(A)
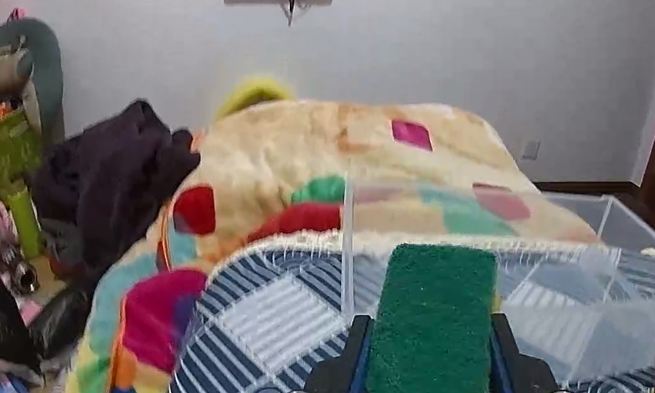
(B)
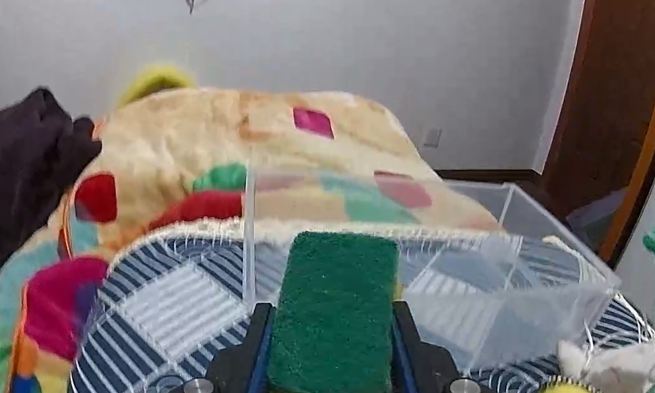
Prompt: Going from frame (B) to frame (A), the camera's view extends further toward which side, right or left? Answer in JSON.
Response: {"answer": "left"}

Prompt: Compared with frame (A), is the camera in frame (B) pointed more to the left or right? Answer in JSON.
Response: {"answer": "right"}

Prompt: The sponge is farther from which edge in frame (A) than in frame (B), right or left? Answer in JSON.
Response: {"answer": "left"}

